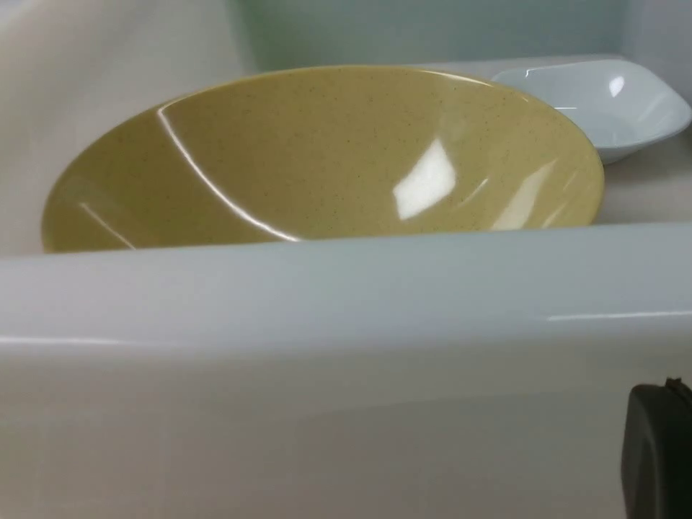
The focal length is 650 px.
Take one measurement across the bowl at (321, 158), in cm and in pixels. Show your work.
Physical span ≈ 21.9 cm
Edge pixels: (68, 167), (587, 139)
Span in the image = √((587 - 68)² + (167 - 139)²) = 520 px
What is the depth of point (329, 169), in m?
0.354
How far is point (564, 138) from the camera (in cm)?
30.9
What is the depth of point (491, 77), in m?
0.567
